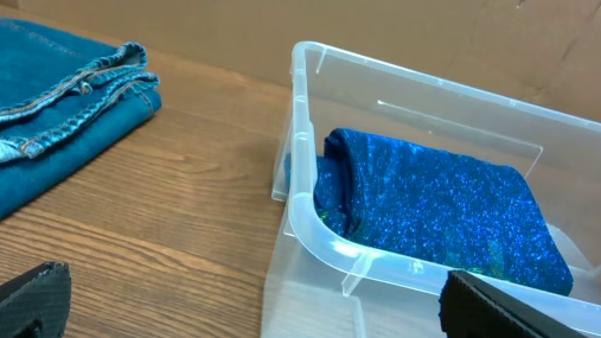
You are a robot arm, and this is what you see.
Input: distance left right from fingers to the container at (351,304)? A rough figure will do.
Output: 5 cm right
Input: Suppose you drive the end effector forward by 8 cm. Would you still come up short of the container?
Output: no
